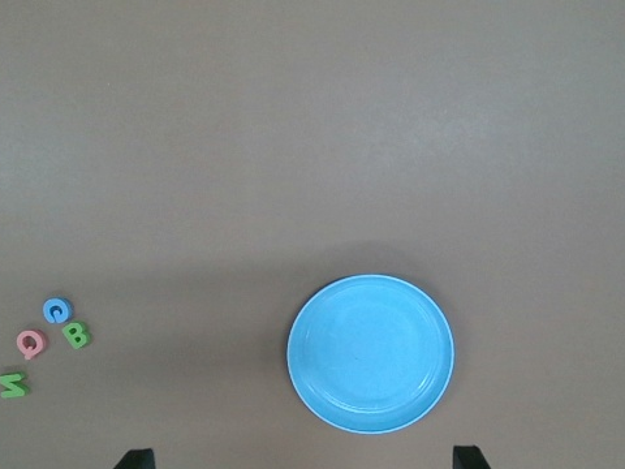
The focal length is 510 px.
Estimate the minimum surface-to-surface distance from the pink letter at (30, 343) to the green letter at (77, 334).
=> 26 millimetres
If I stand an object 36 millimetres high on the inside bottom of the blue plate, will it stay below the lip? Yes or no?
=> no
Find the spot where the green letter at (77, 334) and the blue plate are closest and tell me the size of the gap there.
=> 249 millimetres
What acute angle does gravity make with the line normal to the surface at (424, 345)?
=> 13 deg
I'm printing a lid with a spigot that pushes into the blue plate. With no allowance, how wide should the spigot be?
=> 185 millimetres
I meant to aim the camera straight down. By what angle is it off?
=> 7 deg
